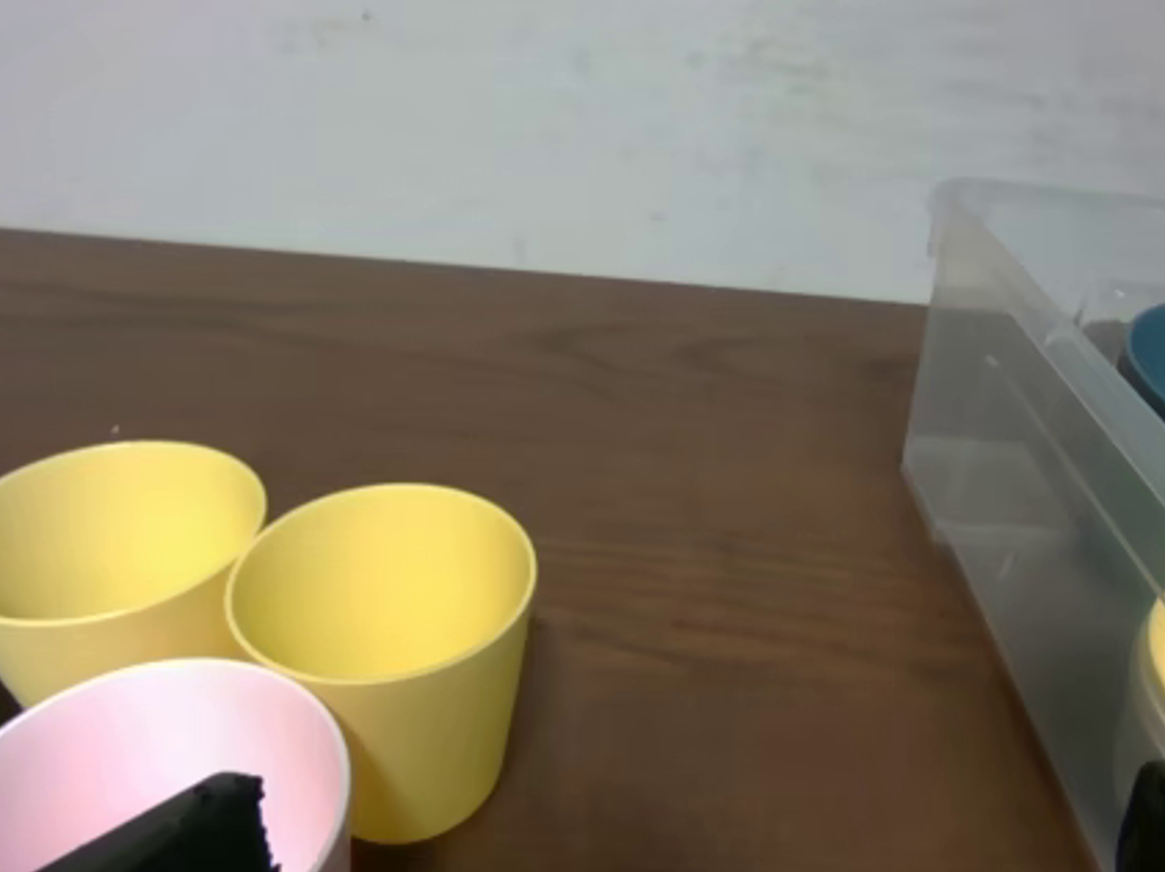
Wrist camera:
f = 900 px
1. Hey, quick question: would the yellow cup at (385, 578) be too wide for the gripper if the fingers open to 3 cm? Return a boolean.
true
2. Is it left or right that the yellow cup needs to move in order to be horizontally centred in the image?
right
